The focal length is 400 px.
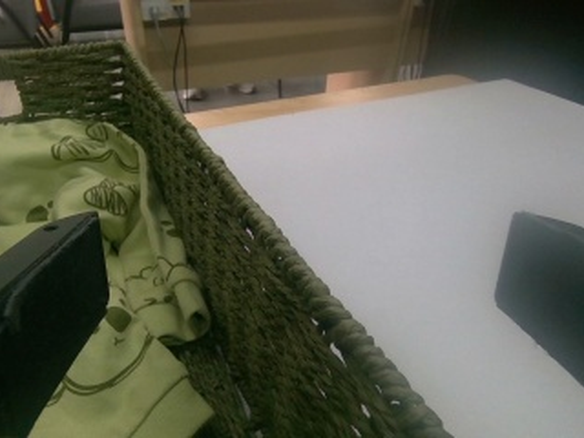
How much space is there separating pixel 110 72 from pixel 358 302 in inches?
11.04

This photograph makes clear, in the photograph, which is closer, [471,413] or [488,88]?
[471,413]

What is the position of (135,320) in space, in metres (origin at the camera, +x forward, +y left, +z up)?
(0.216, 0.088, -0.057)

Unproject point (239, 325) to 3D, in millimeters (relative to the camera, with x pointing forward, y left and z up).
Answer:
(187, 25, -51)

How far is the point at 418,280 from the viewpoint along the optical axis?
29.1cm

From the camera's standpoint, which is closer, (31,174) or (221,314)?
(221,314)

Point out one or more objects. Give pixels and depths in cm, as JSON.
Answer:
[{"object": "cloth", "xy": [28, 165], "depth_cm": 26.8}, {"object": "white sheet", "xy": [420, 183], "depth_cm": 39.9}, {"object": "basket wall", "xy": [219, 199], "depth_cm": 17.1}]

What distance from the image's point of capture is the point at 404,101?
1.918 ft

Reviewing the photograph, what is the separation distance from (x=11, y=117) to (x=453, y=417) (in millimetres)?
380

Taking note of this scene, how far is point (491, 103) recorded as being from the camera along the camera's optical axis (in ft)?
1.942

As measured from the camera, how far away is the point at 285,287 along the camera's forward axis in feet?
0.429

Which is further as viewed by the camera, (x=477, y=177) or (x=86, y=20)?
(x=86, y=20)

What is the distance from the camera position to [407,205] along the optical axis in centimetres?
36.8

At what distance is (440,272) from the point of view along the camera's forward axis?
299 millimetres

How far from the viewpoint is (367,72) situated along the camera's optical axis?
76.45 inches

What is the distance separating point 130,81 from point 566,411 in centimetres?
36.5

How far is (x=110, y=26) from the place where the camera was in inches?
125.91

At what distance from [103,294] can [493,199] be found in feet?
1.237
